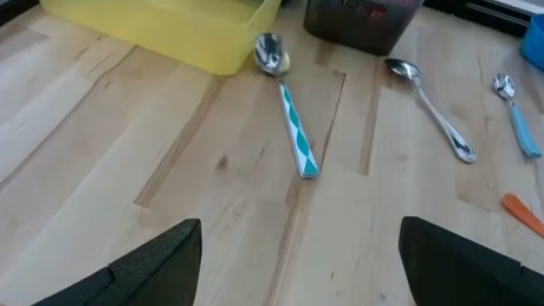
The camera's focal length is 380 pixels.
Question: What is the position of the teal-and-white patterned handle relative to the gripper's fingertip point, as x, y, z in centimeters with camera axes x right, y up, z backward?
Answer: (2.2, 3.3, -23.9)

